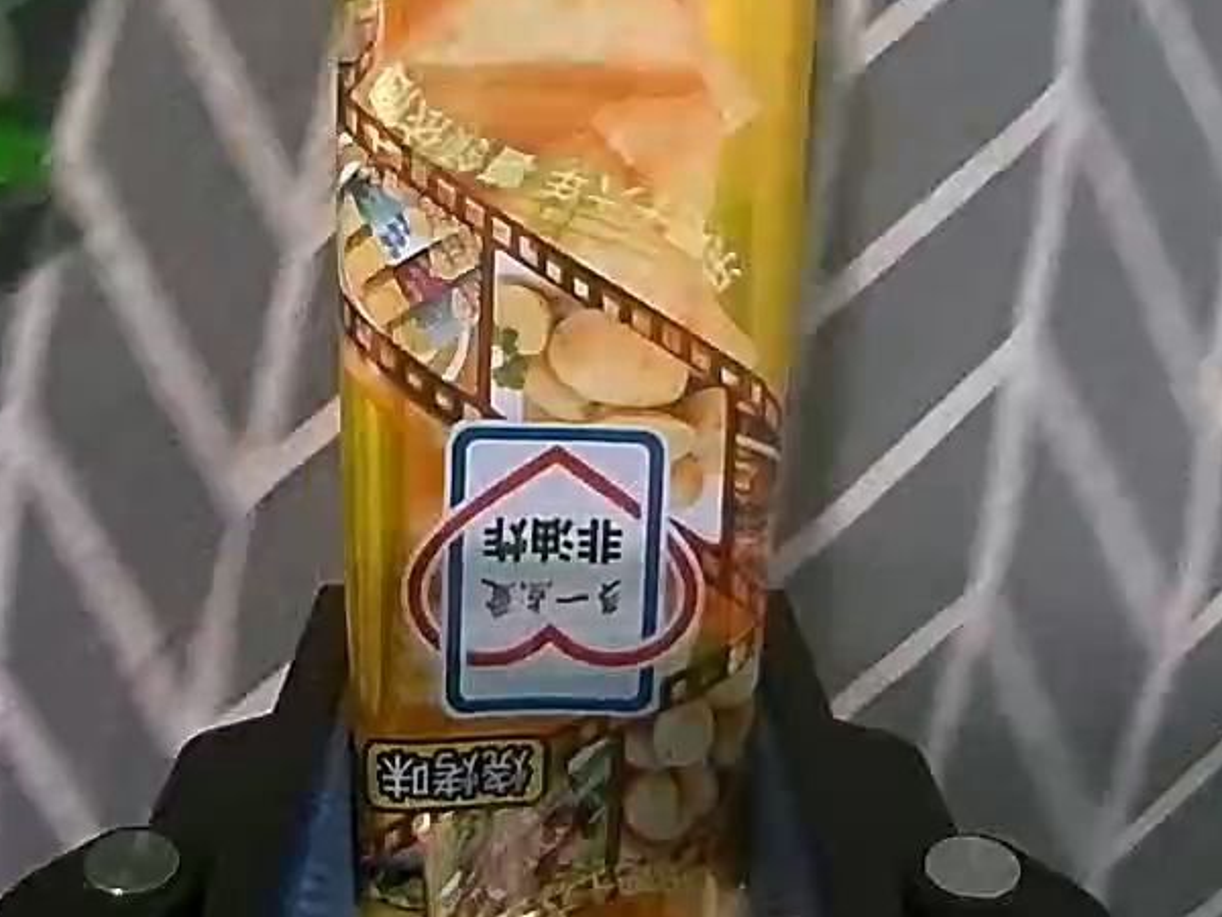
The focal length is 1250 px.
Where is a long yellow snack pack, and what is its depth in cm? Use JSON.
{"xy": [577, 304], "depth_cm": 9.8}
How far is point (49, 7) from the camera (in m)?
0.114
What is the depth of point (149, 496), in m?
0.115
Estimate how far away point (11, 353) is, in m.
0.114
